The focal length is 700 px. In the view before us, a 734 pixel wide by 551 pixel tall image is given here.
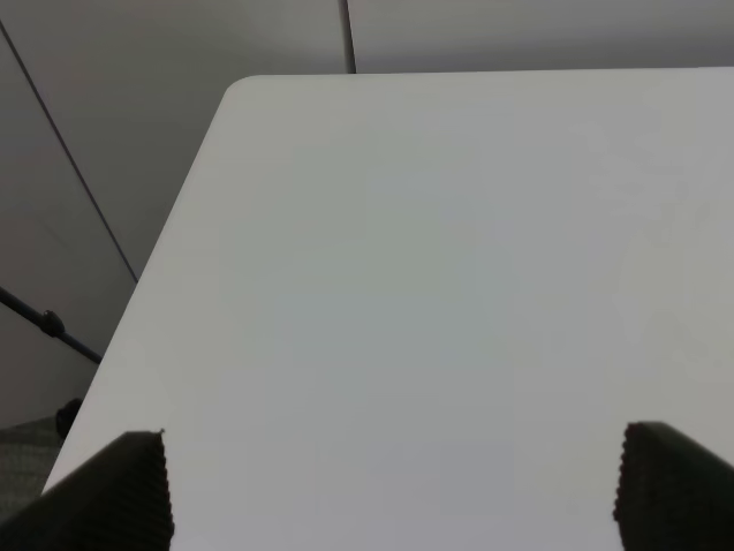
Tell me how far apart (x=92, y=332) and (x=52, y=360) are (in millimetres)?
126

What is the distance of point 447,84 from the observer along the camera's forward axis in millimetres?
605

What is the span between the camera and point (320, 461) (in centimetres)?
37.8

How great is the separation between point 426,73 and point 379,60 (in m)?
0.045

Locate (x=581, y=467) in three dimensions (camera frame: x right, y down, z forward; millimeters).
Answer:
(111, 99, 366)

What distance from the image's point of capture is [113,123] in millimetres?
780

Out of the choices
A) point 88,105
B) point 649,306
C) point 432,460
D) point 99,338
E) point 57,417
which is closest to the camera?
point 432,460

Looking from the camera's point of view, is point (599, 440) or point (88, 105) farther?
point (88, 105)

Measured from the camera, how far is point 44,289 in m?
1.025

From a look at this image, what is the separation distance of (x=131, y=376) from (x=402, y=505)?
0.182 meters

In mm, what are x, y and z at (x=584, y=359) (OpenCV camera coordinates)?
(126, 48, 409)

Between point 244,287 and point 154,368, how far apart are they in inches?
3.05

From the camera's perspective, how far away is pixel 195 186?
1.774 ft

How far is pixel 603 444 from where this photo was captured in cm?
37.3

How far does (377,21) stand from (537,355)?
348 millimetres

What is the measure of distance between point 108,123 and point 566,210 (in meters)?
0.530

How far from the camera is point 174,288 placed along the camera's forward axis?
0.468 meters

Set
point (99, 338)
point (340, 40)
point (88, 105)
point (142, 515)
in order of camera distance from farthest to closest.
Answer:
point (99, 338), point (88, 105), point (340, 40), point (142, 515)

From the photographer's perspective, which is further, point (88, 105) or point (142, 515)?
point (88, 105)

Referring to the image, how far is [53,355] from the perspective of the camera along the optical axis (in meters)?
1.162

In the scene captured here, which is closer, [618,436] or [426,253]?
[618,436]

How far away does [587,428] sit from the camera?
38.0 centimetres

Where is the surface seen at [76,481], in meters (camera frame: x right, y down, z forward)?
(-0.041, 0.029, 0.101)
